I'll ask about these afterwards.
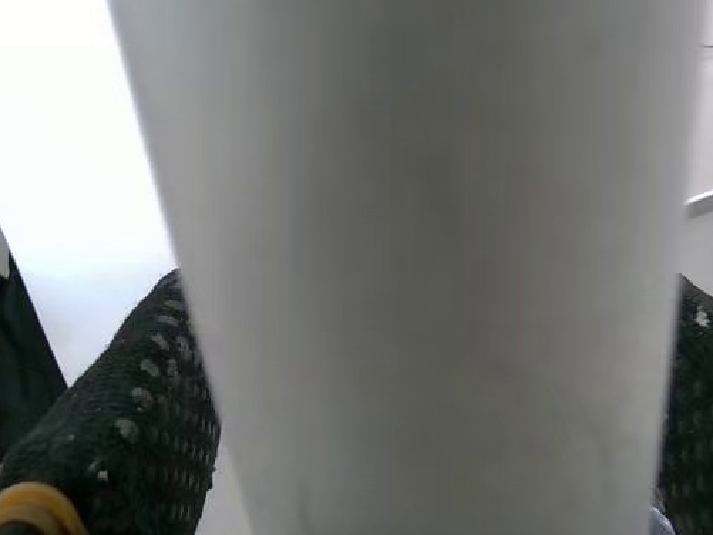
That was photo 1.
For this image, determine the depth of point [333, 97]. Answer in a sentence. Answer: It's 1.9 in away.
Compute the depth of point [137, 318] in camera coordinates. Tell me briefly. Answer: 2.8 in, roughly.
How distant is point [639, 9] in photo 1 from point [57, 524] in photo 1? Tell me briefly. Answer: Close to 2.8 in.
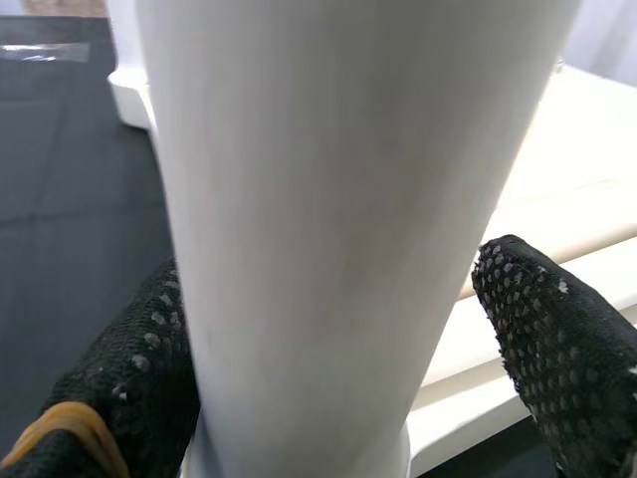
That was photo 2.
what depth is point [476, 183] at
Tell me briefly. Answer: Around 1.9 in.
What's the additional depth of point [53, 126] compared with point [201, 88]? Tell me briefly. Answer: by 11.4 in
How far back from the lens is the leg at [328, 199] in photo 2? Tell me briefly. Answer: Around 1.8 in.
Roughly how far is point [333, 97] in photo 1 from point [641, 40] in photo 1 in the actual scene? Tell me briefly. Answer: ~1.2 in
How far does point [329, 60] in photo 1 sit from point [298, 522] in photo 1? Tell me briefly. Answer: Approximately 2.0 in.
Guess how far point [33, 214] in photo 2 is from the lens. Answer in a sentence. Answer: I'd say 9.4 in.
